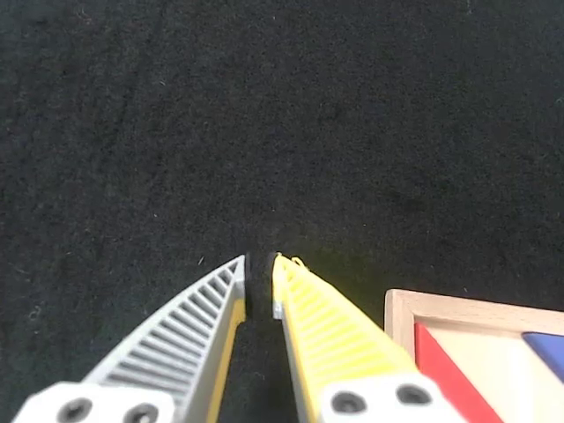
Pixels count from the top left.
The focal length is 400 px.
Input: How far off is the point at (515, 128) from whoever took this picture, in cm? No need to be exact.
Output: Maybe 23 cm.
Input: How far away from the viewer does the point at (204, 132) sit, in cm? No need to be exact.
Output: 20 cm, roughly.
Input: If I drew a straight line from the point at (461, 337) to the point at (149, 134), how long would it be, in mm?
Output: ~170 mm
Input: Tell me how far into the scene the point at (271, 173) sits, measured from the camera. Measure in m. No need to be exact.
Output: The depth is 0.20 m.
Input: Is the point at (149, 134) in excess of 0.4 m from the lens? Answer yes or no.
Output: no
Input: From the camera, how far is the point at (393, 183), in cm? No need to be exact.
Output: 20 cm, roughly.
